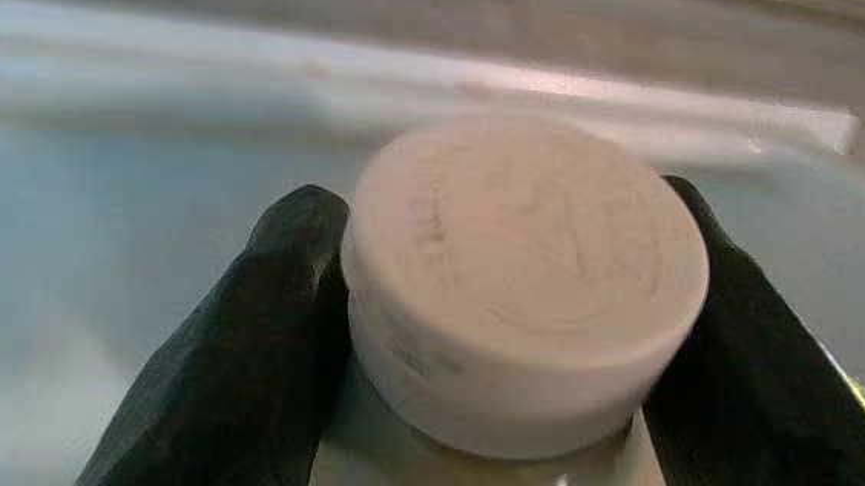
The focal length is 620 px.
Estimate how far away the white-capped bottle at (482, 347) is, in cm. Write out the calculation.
Physical span ≈ 3.2 cm
Endpoints: (353, 342), (670, 355)
Apparent span = √((670 - 353)² + (355 - 342)²) = 317 px
Depth = focal length × physical span / apparent span = 620 × 3.2 / 317 = 6.3 cm
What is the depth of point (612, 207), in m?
0.068
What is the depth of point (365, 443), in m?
0.070
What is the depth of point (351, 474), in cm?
7.2
